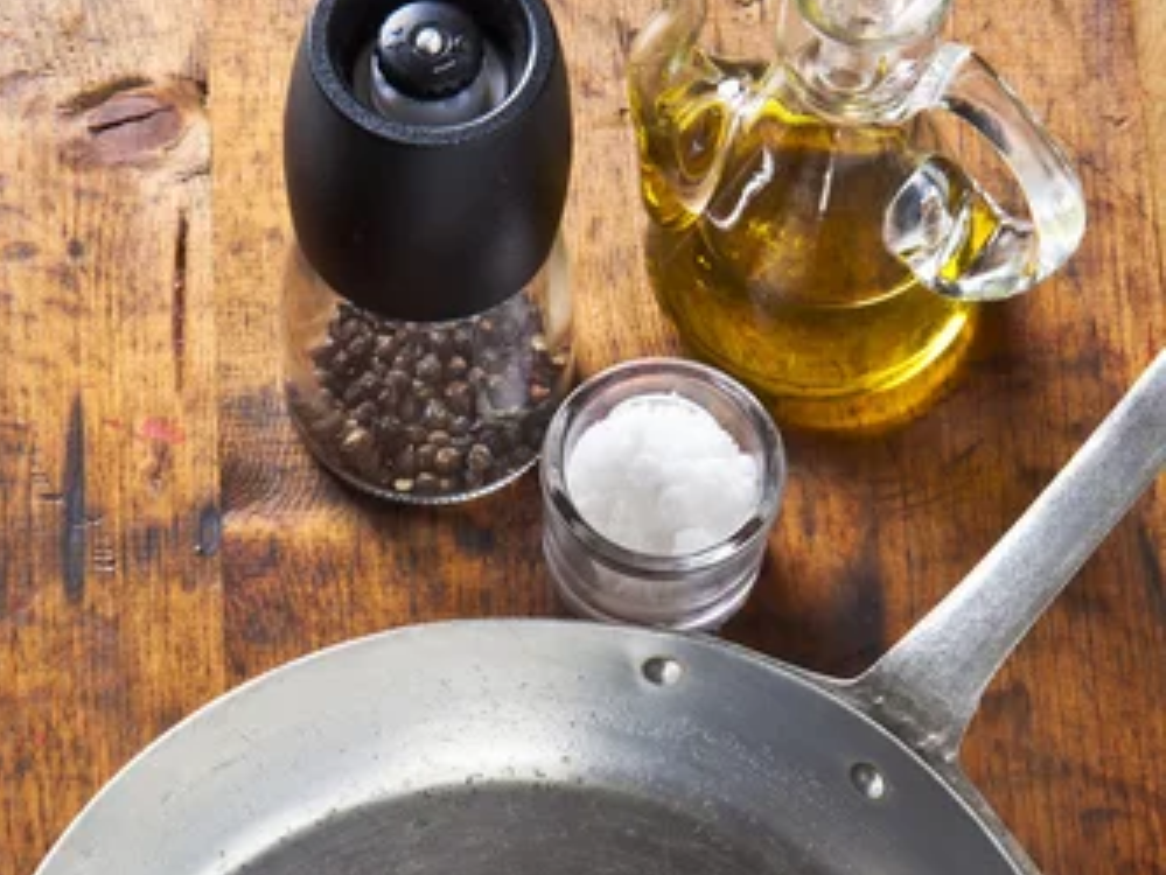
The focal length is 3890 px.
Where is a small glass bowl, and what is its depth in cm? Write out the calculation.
Pixel: (642, 572)
Edge pixels: (639, 621), (684, 362)
Apparent size = sqrt((684 - 639)**2 + (621 - 362)**2) = 263 px
Real size ~ 6.5 cm
Distance = focal length * real size / apparent size = 3890 * 6.5 / 263 = 96.1 cm
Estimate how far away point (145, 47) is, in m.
1.011
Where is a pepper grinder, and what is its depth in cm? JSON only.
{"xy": [425, 225], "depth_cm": 89.2}
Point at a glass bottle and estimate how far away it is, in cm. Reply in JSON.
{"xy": [842, 169], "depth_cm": 94.5}
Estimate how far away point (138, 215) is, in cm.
100.3
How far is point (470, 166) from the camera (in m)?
0.878
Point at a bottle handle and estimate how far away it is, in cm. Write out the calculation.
Pixel: (968, 211)
Edge pixels: (971, 50), (992, 299)
Apparent size = sqrt((992 - 971)**2 + (299 - 50)**2) = 250 px
Real size ~ 6.0 cm
Distance = focal length * real size / apparent size = 3890 * 6.0 / 250 = 93.4 cm
